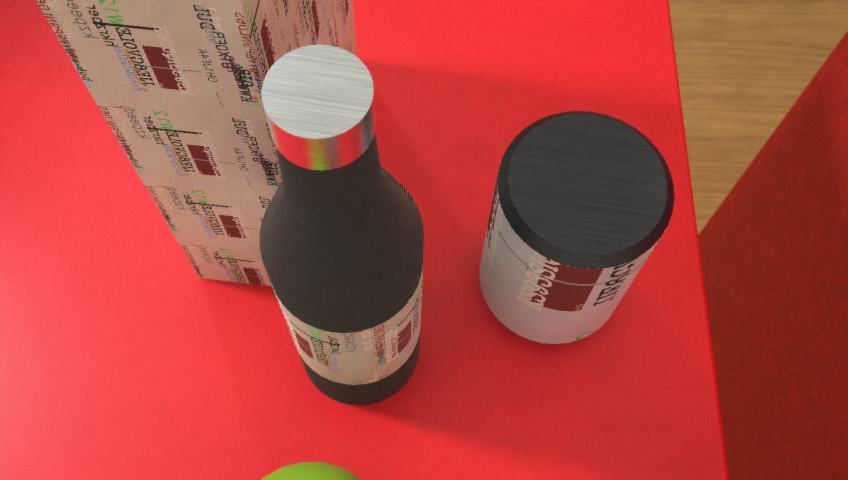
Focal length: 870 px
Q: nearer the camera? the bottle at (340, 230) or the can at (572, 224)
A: The bottle
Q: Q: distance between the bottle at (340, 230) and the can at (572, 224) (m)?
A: 0.115 m
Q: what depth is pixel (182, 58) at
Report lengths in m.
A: 0.275 m
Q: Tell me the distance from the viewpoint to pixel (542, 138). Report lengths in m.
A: 0.369 m
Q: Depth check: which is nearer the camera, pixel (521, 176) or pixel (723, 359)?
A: Pixel (521, 176)
